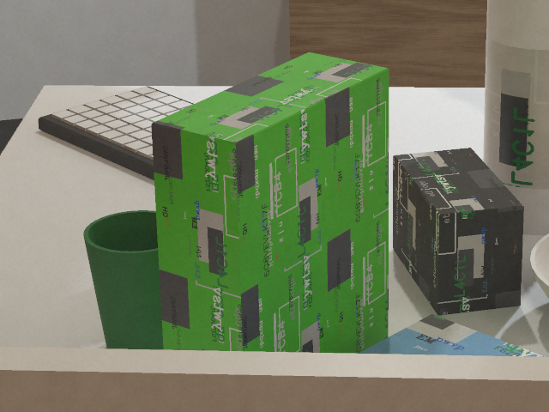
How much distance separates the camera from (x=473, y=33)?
337.0 cm

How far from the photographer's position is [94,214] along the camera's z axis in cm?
144.3

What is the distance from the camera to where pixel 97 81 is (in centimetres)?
388.1

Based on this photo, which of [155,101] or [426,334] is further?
[155,101]

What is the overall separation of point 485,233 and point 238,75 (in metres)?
2.744

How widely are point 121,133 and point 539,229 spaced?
40.8 cm

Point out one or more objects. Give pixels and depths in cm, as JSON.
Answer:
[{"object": "box", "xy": [277, 212], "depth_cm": 105.2}]

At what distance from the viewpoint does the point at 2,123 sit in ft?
12.628

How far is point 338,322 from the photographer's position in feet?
3.735

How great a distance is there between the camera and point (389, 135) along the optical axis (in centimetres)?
159.8

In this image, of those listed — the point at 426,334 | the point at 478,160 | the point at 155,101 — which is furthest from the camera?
the point at 155,101

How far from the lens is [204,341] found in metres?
1.071

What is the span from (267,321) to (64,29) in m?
2.827

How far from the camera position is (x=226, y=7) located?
12.741 feet

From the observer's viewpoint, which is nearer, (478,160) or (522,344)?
(522,344)

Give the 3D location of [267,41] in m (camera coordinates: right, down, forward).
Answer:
(-0.017, -0.374, 3.936)

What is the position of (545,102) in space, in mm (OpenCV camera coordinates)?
(210, -80, 1338)

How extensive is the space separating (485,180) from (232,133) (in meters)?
0.321
